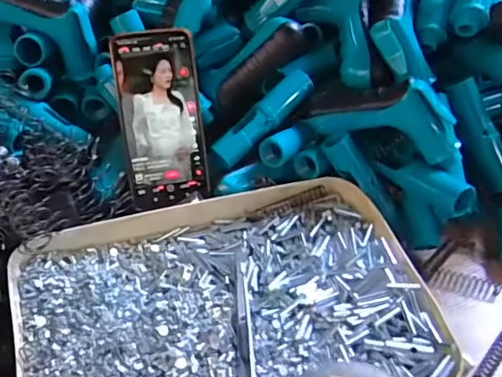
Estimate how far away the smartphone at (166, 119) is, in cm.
49.5
